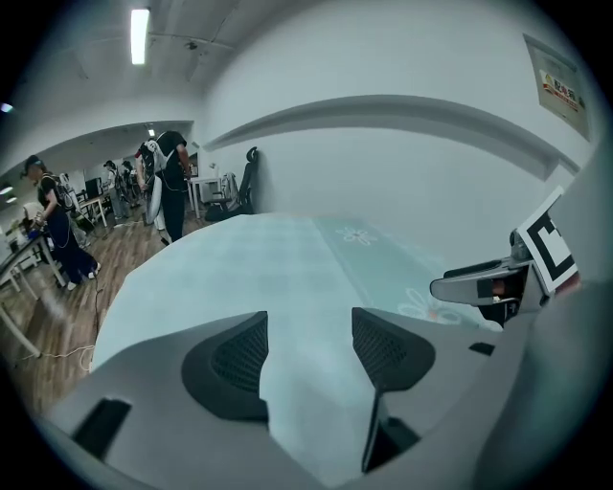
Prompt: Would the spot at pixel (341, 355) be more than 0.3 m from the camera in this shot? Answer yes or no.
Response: No.

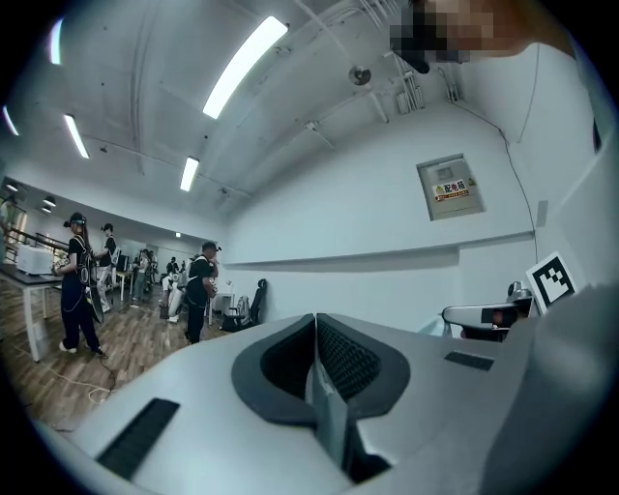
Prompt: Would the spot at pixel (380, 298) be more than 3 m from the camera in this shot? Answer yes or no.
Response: No.

